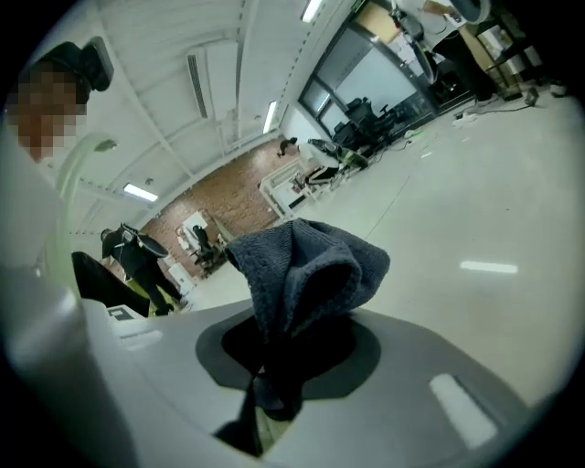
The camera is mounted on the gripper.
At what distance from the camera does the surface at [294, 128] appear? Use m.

about 3.74 meters

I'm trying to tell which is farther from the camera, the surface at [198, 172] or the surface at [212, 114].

the surface at [198, 172]

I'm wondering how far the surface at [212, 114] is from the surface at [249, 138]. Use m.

about 1.85 meters

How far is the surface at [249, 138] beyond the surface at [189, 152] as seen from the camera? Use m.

about 1.10 meters

